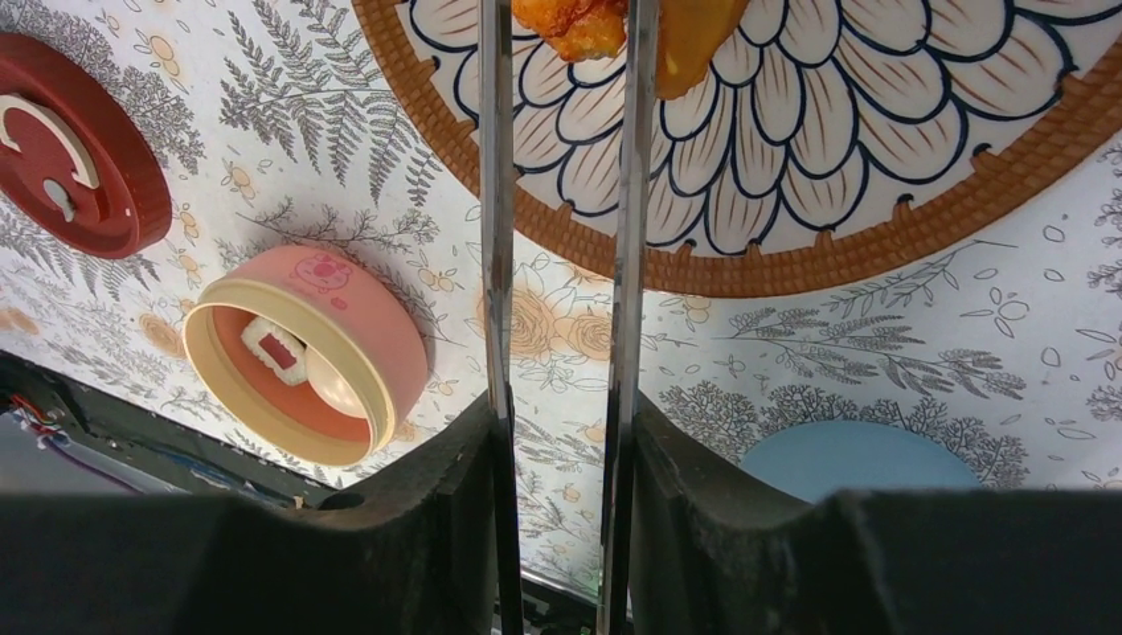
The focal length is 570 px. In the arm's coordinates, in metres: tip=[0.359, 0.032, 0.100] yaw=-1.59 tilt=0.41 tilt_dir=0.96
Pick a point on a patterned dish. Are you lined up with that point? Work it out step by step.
Patterned dish: at (859, 139)
Going straight down, the gripper lands at: (620, 282)
Offset right in the picture ~ 0.062 m
Offset up in the picture ~ 0.047 m
Picture right, in the arm's axes = (cos(yaw), sin(yaw)) = (cos(-1.59), sin(-1.59)) = (-0.019, -1.000)
Picture up, in the arm's axes = (-sin(yaw), cos(yaw)) = (1.000, -0.019)
Move = offset right * picture right + offset up * picture up = 0.062 * (-0.019, -1.000) + 0.047 * (1.000, -0.019) = (0.046, -0.063) m
New position = tip + move = (0.359, 0.032) + (0.046, -0.063) = (0.405, -0.031) m
Length of the move = sqrt(0.046**2 + (-0.063)**2) = 0.078 m
Lined up (within 0.02 m)? 0.078 >= 0.02, so no
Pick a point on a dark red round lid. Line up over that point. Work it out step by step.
Dark red round lid: at (84, 184)
Going straight down, the gripper lands at: (620, 282)
Offset right in the picture ~ -0.296 m
Offset up in the picture ~ -0.014 m (measured parallel to the ground, though from here the point appears above the landing spot)
Picture right, in the arm's axes = (cos(yaw), sin(yaw)) = (cos(-1.59), sin(-1.59)) = (-0.019, -1.000)
Picture up, in the arm's axes = (-sin(yaw), cos(yaw)) = (1.000, -0.019)
Move = offset right * picture right + offset up * picture up = -0.296 * (-0.019, -1.000) + (-0.014) * (1.000, -0.019) = (-0.008, 0.296) m
New position = tip + move = (0.359, 0.032) + (-0.008, 0.296) = (0.351, 0.328) m
Length of the move = sqrt((-0.008)**2 + 0.296**2) = 0.296 m
Already lined up (within 0.02 m)? 0.296 >= 0.02, so no
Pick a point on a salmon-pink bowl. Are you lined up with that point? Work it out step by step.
Salmon-pink bowl: at (298, 287)
Going straight down, the gripper lands at: (620, 282)
Offset right in the picture ~ -0.148 m
Offset up in the picture ~ -0.036 m
Picture right, in the arm's axes = (cos(yaw), sin(yaw)) = (cos(-1.59), sin(-1.59)) = (-0.019, -1.000)
Picture up, in the arm's axes = (-sin(yaw), cos(yaw)) = (1.000, -0.019)
Move = offset right * picture right + offset up * picture up = -0.148 * (-0.019, -1.000) + (-0.036) * (1.000, -0.019) = (-0.033, 0.149) m
New position = tip + move = (0.359, 0.032) + (-0.033, 0.149) = (0.326, 0.181) m
Length of the move = sqrt((-0.033)**2 + 0.149**2) = 0.153 m
Lined up (within 0.02 m)? 0.153 >= 0.02, so no
